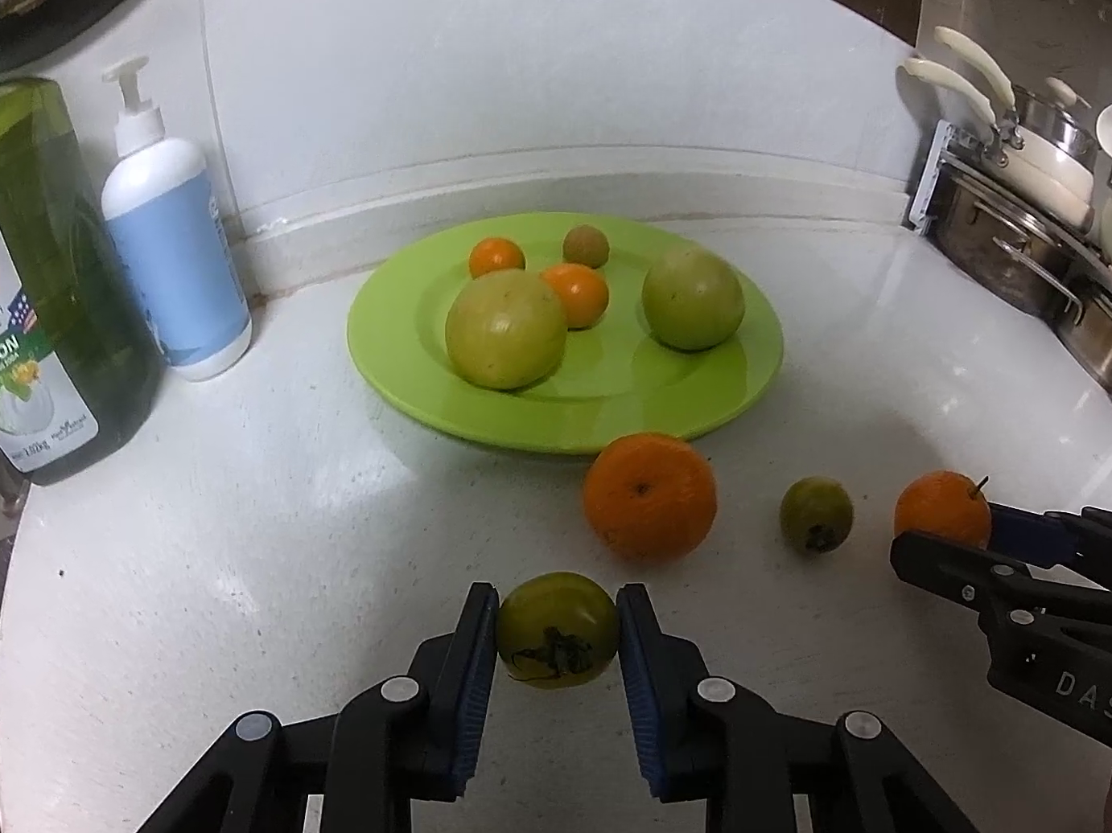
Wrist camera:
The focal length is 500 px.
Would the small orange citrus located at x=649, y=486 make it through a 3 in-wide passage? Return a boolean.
True
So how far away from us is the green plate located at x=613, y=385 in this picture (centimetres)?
21.4
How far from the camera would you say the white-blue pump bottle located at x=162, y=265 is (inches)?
6.5
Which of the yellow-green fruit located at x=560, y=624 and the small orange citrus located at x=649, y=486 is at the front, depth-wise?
yellow-green fruit
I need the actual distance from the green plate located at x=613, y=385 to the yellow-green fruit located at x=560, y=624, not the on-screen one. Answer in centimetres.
13.5
